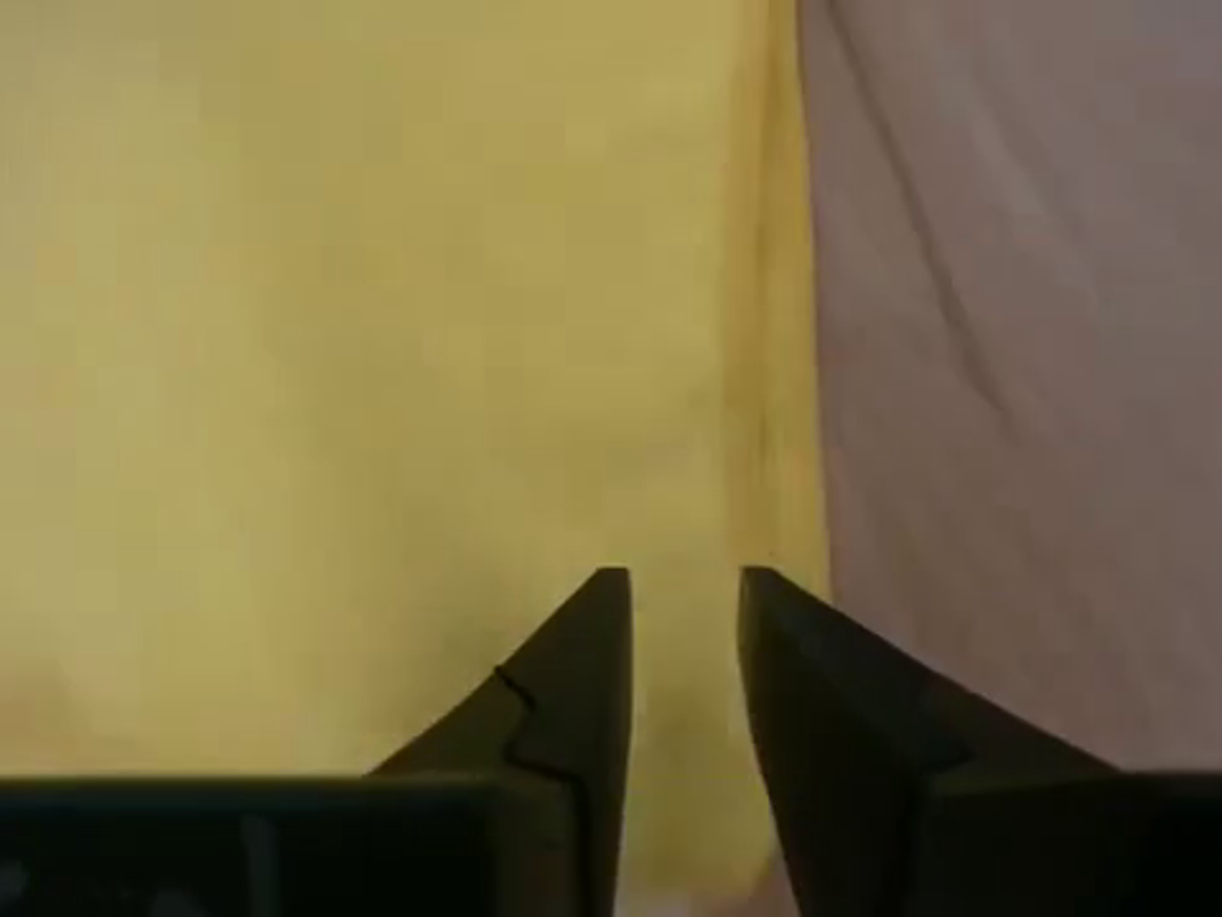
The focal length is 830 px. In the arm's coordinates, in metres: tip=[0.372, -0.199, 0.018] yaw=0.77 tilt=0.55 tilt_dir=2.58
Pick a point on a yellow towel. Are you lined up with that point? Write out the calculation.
Yellow towel: at (304, 289)
Spot straight below the gripper: (700, 611)
Offset right in the picture ~ -0.075 m
Offset up in the picture ~ 0.062 m
Picture right, in the arm's axes = (cos(yaw), sin(yaw)) = (cos(0.77), sin(0.77)) = (0.718, 0.696)
Picture up, in the arm's axes = (-sin(yaw), cos(yaw)) = (-0.696, 0.718)
Move = offset right * picture right + offset up * picture up = -0.075 * (0.718, 0.696) + 0.062 * (-0.696, 0.718) = (-0.097, -0.008) m
Target = tip + move = (0.372, -0.199) + (-0.097, -0.008) = (0.275, -0.207) m
Distance to move = sqrt((-0.097)**2 + (-0.008)**2) = 0.097 m
Lined up (within 0.02 m)? 0.097 >= 0.02, so no
